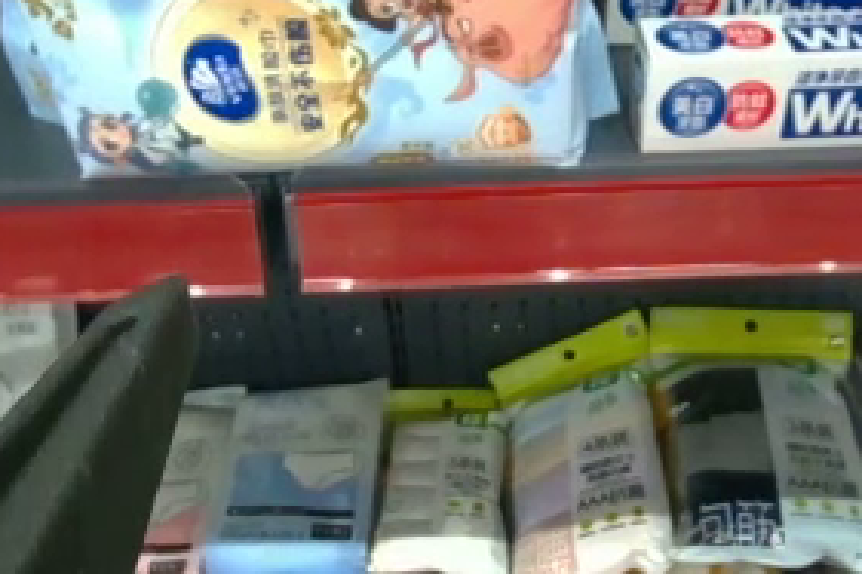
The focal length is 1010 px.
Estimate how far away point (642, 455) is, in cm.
74.0
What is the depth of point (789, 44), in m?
0.388
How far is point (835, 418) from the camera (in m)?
0.743
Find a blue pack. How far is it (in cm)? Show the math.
Position in the image: (332, 13)
Edges: (31, 20), (589, 4)
Size in the image = sqrt((589 - 31)^2 + (20 - 4)^2) = 558 px
Actual size: about 20.1 cm
Distance from the camera = focal length * actual size / size in the image = 1010 * 20.1 / 558 = 36.4 cm
